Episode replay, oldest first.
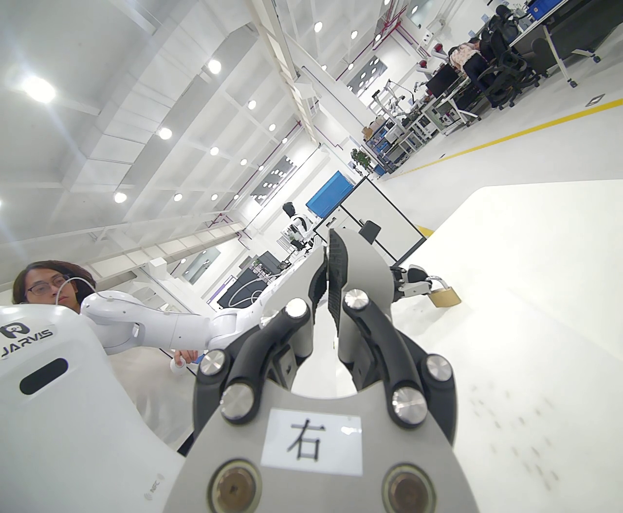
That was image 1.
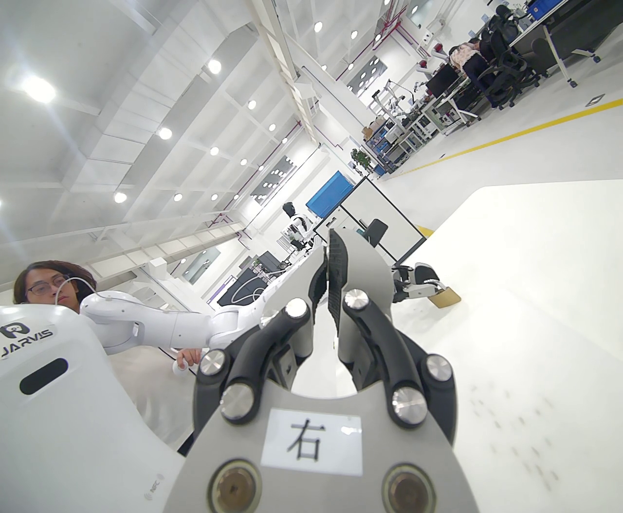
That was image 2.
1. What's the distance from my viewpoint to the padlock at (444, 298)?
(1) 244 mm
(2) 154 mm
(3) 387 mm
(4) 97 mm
3
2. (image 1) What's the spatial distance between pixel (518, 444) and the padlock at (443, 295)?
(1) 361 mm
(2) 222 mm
2
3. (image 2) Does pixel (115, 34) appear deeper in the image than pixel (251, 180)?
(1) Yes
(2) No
2
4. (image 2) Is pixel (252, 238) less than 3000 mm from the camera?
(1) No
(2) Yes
1
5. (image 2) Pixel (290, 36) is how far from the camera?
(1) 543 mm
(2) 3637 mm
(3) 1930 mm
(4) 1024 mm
2
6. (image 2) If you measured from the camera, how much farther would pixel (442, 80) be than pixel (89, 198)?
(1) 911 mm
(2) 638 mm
2
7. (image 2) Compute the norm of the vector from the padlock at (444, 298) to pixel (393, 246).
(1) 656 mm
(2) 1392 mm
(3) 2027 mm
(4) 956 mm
3
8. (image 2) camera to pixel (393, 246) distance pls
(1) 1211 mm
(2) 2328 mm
2
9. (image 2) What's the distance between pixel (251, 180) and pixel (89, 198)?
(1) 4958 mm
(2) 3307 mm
2
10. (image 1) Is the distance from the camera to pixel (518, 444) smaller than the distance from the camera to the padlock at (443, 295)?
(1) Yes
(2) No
1
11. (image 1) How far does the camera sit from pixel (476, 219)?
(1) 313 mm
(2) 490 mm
2
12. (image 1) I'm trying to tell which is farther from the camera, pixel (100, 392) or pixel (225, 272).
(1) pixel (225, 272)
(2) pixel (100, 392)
1
